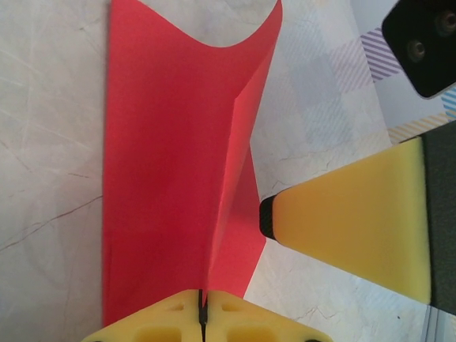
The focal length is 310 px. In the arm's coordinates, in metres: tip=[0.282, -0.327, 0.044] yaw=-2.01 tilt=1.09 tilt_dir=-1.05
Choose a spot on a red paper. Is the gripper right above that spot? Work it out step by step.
Red paper: at (183, 96)
Spot straight below the gripper: (149, 307)
Offset right in the image ~ 0.008 m
Offset up in the image ~ 0.090 m
Image right, in the arm's axes = (cos(yaw), sin(yaw)) = (cos(-2.01), sin(-2.01)) = (-0.425, -0.905)
Image up, in the arm's axes = (-sin(yaw), cos(yaw)) = (0.905, -0.425)
Move = offset right * image right + offset up * image up = 0.008 * (-0.425, -0.905) + 0.090 * (0.905, -0.425) = (0.078, -0.045) m
Target = tip + move = (0.282, -0.327) + (0.078, -0.045) = (0.360, -0.372) m
Length of the move = sqrt(0.078**2 + (-0.045)**2) = 0.090 m
Lined up (within 0.02 m)? 0.090 >= 0.02, so no
